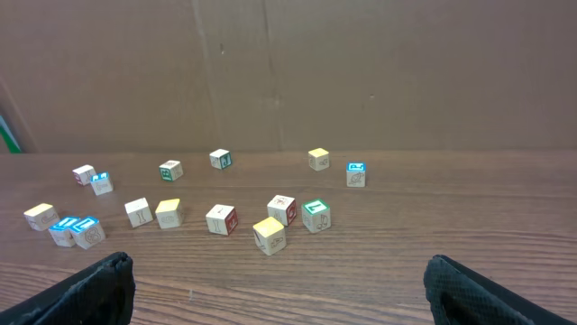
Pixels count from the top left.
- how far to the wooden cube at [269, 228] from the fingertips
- 27.4 cm
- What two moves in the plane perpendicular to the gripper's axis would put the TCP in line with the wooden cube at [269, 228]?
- left by 2.2 cm, then down by 15.6 cm
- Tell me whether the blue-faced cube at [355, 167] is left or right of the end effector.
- right
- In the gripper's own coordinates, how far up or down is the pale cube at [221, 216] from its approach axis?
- down by 16.3 cm
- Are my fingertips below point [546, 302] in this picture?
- no
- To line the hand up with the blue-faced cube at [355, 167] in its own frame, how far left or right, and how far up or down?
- right by 11.2 cm, then down by 13.7 cm
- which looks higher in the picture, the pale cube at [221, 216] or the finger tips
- the pale cube at [221, 216]
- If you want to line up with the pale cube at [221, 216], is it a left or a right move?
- left
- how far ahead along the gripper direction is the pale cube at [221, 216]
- 26.1 cm
